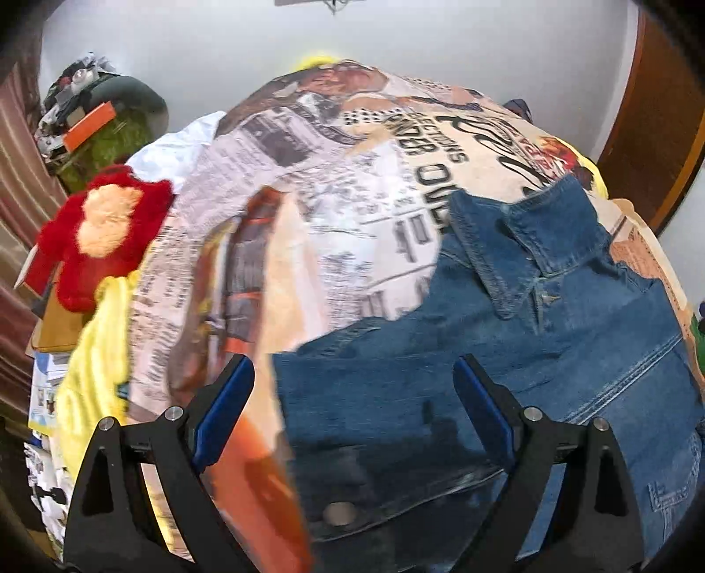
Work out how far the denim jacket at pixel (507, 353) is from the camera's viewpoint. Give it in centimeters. about 17.3 centimetres
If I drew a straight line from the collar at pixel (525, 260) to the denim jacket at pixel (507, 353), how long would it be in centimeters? about 8.2 centimetres
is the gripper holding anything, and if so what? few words Nothing clearly held; jaws are open
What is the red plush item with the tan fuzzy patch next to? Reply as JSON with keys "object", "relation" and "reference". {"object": "red plush item", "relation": "next to", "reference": "bed"}
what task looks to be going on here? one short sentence It looks like a piece of clothing is being folded or laid out on a bed.
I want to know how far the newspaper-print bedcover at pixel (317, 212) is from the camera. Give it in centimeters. about 28.7 centimetres
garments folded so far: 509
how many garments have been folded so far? 509 garments
